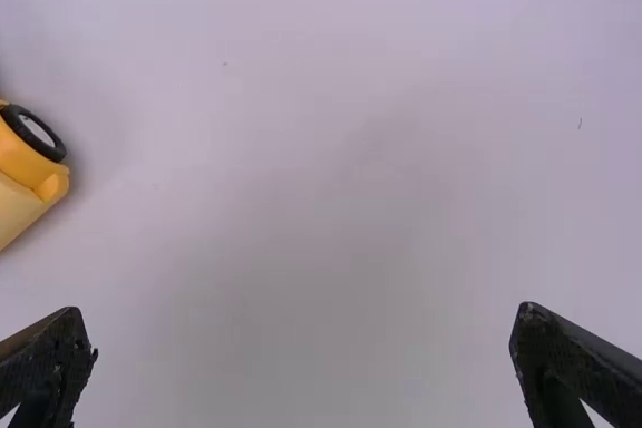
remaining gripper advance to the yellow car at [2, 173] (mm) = 57
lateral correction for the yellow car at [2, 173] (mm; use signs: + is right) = -98
